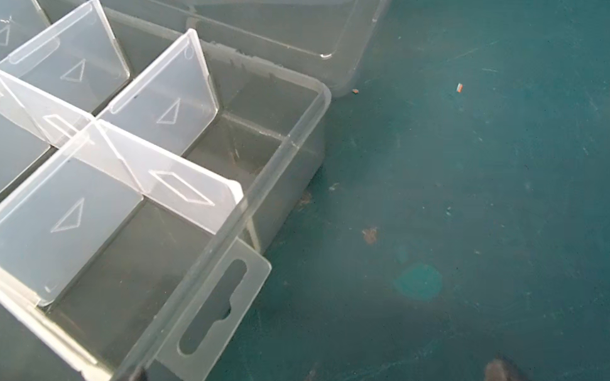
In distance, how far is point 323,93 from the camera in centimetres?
18.4

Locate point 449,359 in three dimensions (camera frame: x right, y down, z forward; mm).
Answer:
(55, 60, 166)

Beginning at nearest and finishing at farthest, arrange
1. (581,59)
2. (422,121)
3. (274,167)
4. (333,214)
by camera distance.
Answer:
1. (274,167)
2. (333,214)
3. (422,121)
4. (581,59)

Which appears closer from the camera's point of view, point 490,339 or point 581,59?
point 490,339

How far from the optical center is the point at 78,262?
18.9 cm

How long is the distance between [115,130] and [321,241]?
99mm

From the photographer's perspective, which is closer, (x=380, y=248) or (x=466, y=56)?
(x=380, y=248)

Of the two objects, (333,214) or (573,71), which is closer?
(333,214)

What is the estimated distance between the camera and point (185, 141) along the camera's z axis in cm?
22.1

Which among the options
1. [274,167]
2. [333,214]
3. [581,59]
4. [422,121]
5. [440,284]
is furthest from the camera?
[581,59]

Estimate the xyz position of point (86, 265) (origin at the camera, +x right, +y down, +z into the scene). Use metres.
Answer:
(-0.101, 0.031, 0.196)

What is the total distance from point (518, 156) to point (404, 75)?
0.266 feet

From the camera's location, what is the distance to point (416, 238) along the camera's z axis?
0.645 feet

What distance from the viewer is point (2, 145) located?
211 millimetres

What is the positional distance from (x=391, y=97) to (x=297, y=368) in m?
0.152

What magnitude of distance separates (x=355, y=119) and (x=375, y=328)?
11.1 cm

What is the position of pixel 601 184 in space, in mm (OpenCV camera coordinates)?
(143, -3, 206)

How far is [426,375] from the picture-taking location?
0.538 feet

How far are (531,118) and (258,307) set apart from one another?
0.174m

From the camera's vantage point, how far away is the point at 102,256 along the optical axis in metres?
0.198

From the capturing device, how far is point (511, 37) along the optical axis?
0.899 ft

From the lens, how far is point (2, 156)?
8.40 inches

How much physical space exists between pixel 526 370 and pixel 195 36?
19.3cm
